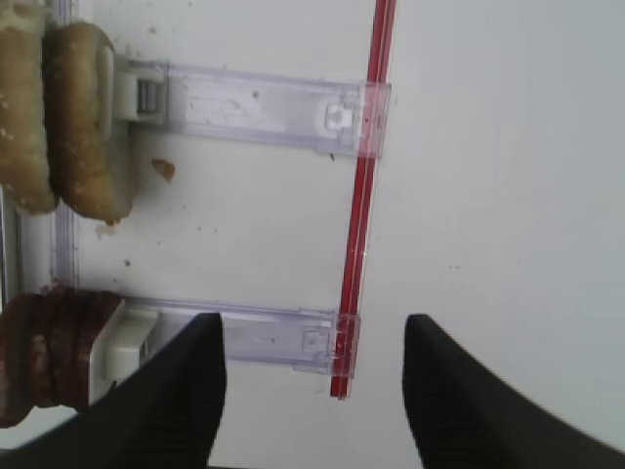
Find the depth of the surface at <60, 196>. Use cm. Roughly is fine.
20cm
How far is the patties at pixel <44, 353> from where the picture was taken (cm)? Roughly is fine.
22cm
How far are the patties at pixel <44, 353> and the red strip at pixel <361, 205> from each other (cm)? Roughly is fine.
17cm
